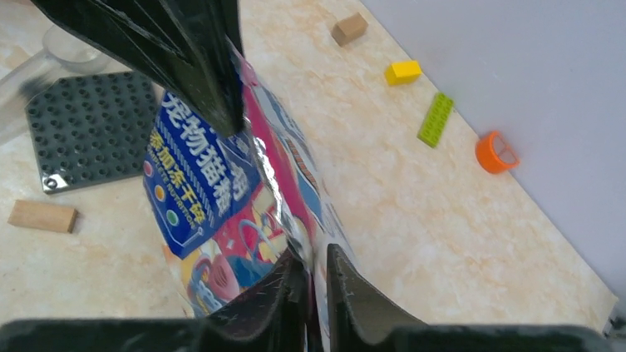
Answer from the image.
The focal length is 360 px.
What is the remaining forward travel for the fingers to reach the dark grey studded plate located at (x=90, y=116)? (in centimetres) approximately 25 centimetres
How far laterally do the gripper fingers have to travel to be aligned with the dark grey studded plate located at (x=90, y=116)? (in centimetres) left by 25 centimetres
